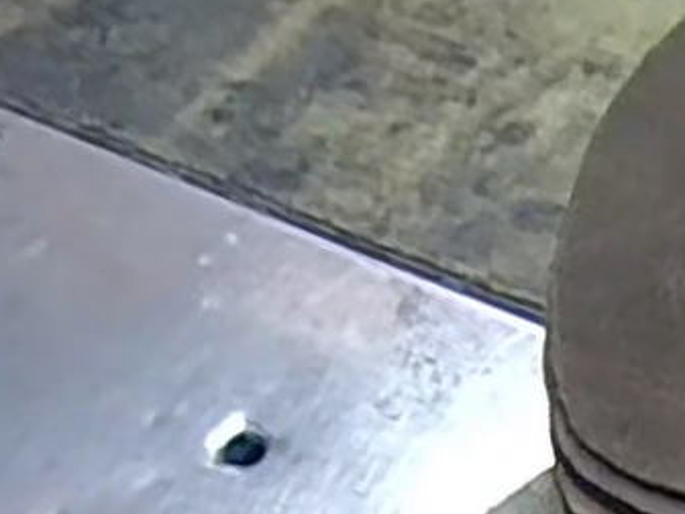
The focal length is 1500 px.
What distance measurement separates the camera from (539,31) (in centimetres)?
60.0

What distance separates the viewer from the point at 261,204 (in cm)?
55.6

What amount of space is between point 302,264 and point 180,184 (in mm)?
71

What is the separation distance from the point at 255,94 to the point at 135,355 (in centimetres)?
14.5

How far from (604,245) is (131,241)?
225 millimetres

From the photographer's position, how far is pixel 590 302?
1.143 ft

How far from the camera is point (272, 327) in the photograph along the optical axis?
499 mm

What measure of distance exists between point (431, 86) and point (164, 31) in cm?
12.4

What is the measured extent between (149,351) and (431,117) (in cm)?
14.5

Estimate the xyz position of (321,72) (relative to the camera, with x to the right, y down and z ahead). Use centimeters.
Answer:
(-0.7, -7.3, 60.5)

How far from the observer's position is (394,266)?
509mm

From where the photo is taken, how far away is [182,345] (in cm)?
50.1

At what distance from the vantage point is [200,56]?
629 mm

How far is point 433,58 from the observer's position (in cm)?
59.8

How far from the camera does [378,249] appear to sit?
0.529m

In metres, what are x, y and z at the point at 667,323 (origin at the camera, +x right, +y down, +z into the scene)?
(0.075, 0.015, 0.340)

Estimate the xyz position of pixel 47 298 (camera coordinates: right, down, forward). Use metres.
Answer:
(-0.097, 0.015, 0.528)
